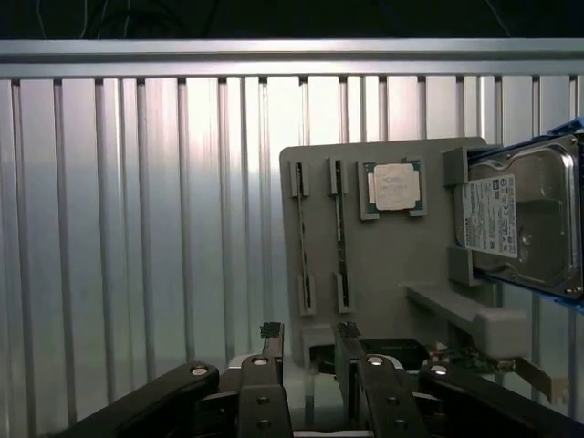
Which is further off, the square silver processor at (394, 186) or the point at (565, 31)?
The point at (565, 31), I'd say.
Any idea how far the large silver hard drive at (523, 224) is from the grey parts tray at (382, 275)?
Roughly 0.135 m.
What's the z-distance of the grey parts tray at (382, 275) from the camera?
Roughly 0.353 m.
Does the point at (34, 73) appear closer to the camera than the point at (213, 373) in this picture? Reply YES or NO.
NO
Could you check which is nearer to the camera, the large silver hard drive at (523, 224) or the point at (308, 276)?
The nearer one is the large silver hard drive at (523, 224).
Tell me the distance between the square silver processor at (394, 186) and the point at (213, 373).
approx 0.280 m
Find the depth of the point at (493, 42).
About 0.360 m.
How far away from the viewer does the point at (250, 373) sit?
0.099 m.
